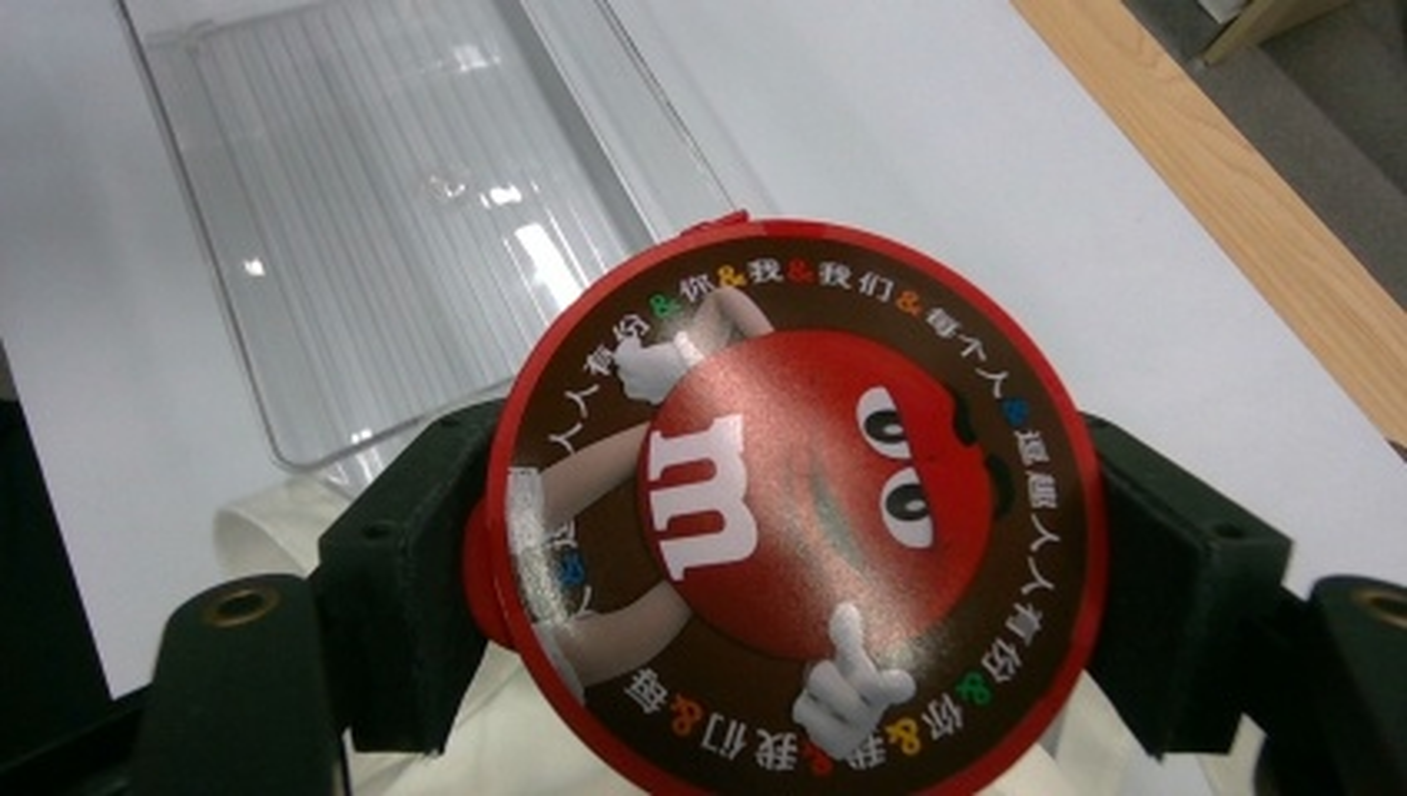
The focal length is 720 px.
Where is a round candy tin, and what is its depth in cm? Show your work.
Location: (794, 505)
Edge pixels: (482, 505), (1100, 505)
Size in the image = 1100 - 482 = 618 px
True size: about 6.8 cm
Distance = focal length * true size / size in the image = 720 * 6.8 / 618 = 7.9 cm
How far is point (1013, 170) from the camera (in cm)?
35.8
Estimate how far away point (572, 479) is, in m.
0.079
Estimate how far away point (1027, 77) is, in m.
0.381
